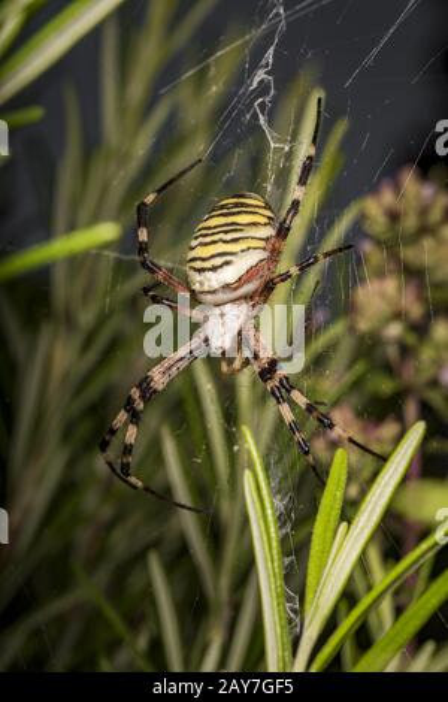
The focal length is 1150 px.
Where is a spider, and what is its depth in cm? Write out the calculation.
Position in the image: (226, 292)
Edge pixels: (172, 501), (318, 97)
Span in pixels = √((318 − 172)² + (501 − 97)²) = 430 px
Actual span ≈ 5.0 cm
Distance = focal length × actual span / span in pixels = 1150 × 5.0 / 430 = 13.4 cm
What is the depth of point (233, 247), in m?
0.132
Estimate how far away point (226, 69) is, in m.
0.139
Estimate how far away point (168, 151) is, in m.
0.138
